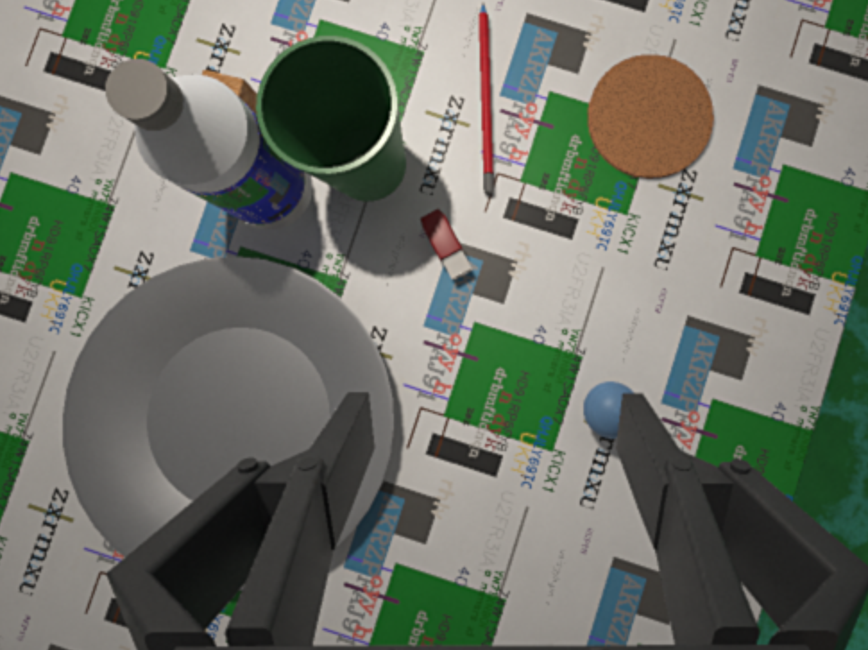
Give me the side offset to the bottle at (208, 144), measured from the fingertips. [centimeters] For the bottle at (208, 144): 15.6 centimeters left.
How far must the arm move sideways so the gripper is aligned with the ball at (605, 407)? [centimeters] Probably 7.3 centimeters right.
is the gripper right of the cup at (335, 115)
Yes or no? Yes
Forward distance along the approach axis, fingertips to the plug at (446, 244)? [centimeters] Something like 21.8 centimeters.
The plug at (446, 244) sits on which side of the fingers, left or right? Left, as far as I can tell.
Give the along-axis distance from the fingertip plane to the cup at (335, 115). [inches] About 9.7 inches, forward only.
